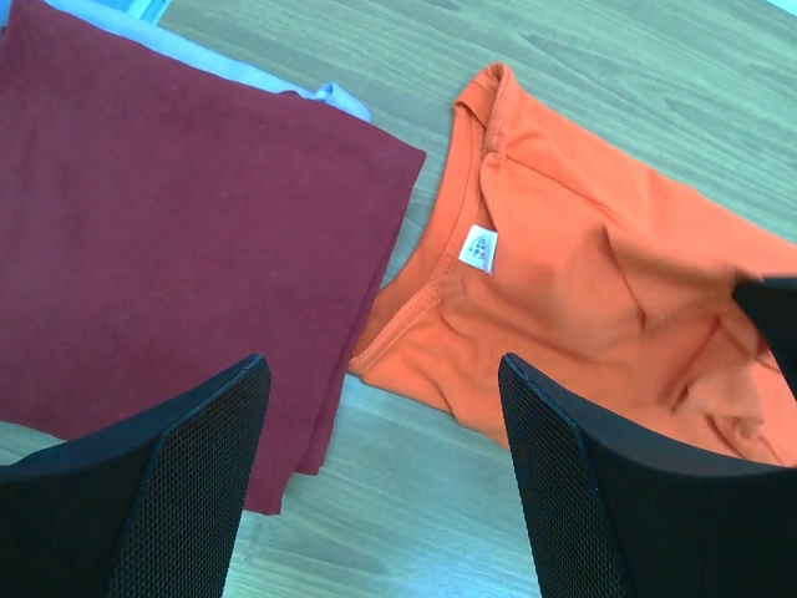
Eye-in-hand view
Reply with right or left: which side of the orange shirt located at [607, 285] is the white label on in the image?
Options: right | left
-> left
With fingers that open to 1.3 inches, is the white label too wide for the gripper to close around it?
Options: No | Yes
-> No
